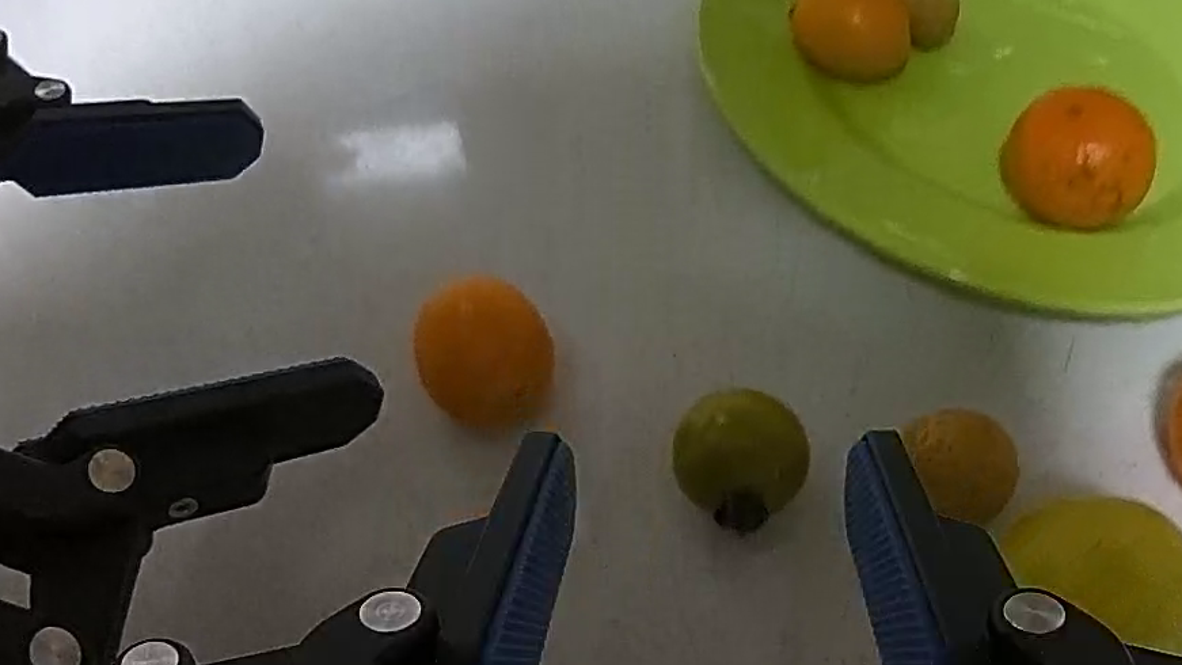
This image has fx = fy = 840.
the small green fruit near column 740, row 459 grasp width (cm): 2.8
range to the brownish round fruit near column 964, row 463 (cm): 16.2
